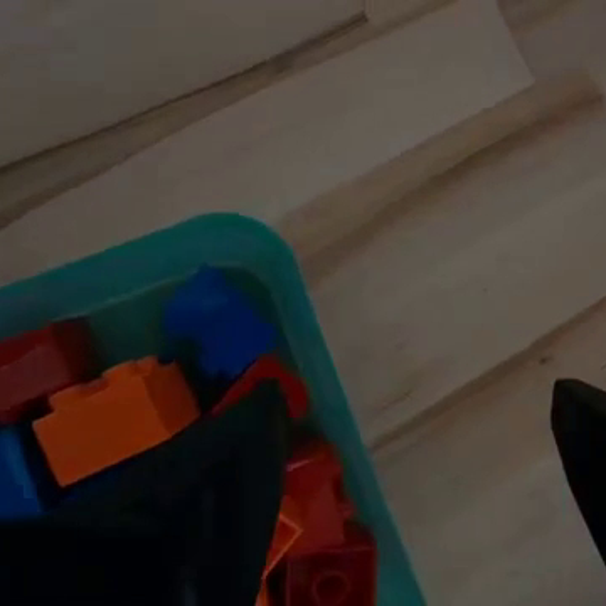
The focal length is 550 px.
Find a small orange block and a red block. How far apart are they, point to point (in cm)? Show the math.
Small orange block: at (125, 411), depth ≈ 14.4 cm
Red block: at (12, 372), depth ≈ 15.8 cm
Difference across the image ≈ 4.0 cm
Depth difference = 15.8 - 14.4 = 1.4 cm
Total distance = sqrt(difference across the image^2 + depth difference^2) = sqrt(4.0^2 + 1.4^2) = 4.2 cm
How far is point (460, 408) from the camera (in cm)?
22.3
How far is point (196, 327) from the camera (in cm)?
16.9
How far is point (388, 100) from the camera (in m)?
0.210
